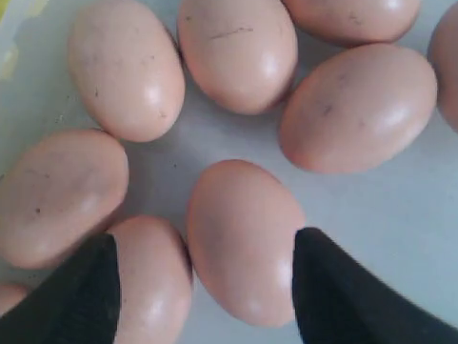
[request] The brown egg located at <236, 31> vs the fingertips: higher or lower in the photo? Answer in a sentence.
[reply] The brown egg located at <236, 31> is higher in the photo.
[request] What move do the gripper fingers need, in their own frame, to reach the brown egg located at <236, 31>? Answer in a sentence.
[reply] Along the gripper's own axes, the brown egg located at <236, 31> is offset from the fingertips by 13 mm to the right, 50 mm up and 67 mm forward.
